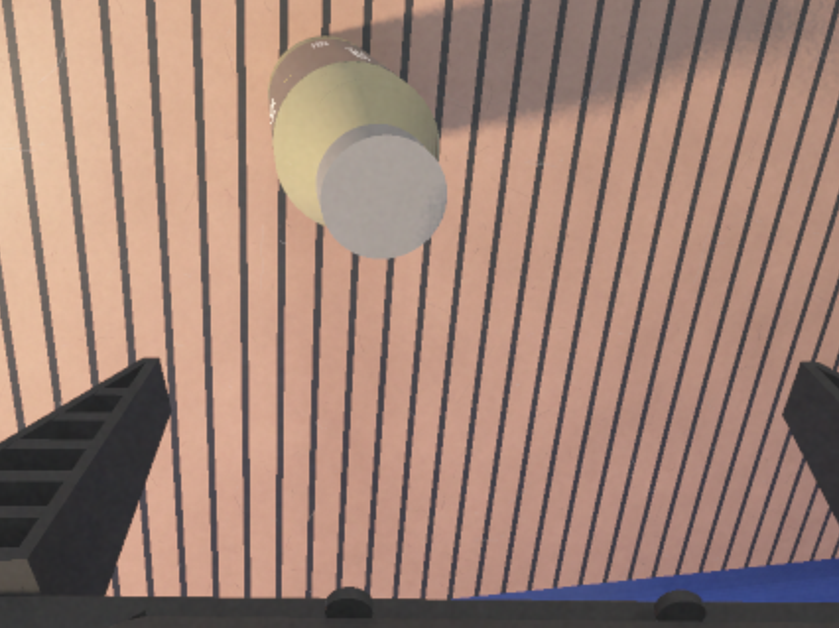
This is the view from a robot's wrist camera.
Query: How much does the wrist need to advance for the fingertips to be even with the bottle? Measure in centimetres.
Result: Looking down the gripper's axis, the fingertips are behind the bottle by 5.7 cm.
Query: Is the gripper going to be short of the spot at 674,567 even after moving 11 cm in the direction it points? Reply YES or NO.
Result: YES
Query: What lateral correction lines the TCP up with the bottle? Measure in centimetres.
Result: Centering the tool tip on the bottle calls for a sideways translation of 2.2 cm left.
Query: which way in the cam pic up or down so the jaws face the bottle
Result: Judging by the wrist camera, the tool tip reaches alignment with the bottle by moving up.
Query: What distance lies between the spot at 101,56 and the tips of the gripper? Measure in centimetres.
Result: Distance from the fingertips to the spot at 101,56: 23.0 cm.
Query: In this wrist-cam shot, is the spot at 674,567 on the left or the right side of the fingers?
Result: To grasp the spot at 674,567, the jaws have to slide right.
